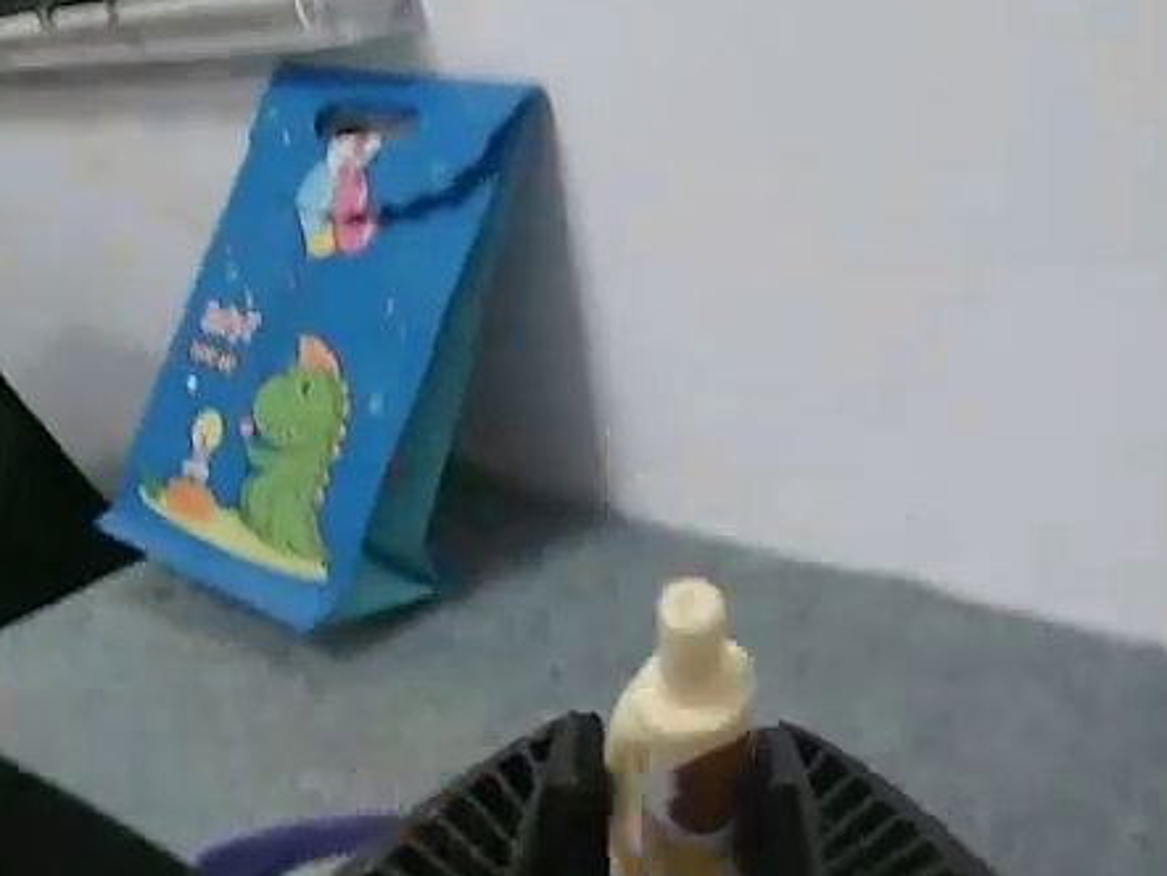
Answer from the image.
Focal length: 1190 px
To get the blue paper bag located at (x=349, y=333) over to the pale yellow pen located at (x=687, y=679), would it have to go right or left in the image?
Right

Thinking about the pale yellow pen located at (x=687, y=679), would the blue paper bag located at (x=349, y=333) need to go farther away from the camera or closer to the camera to end up in the same spot?
Closer

Measured from the blue paper bag located at (x=349, y=333), is the pale yellow pen located at (x=687, y=679) up or down in the camera frame?
Down

